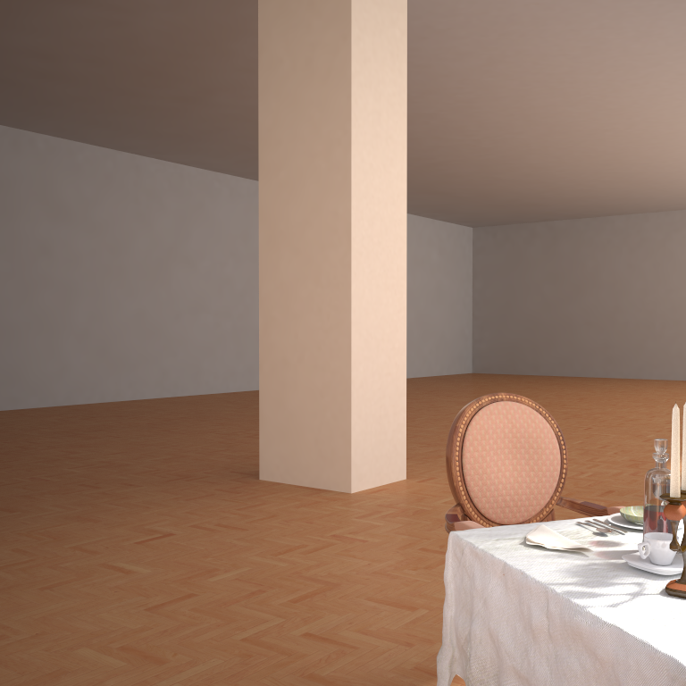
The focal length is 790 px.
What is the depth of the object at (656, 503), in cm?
155.0
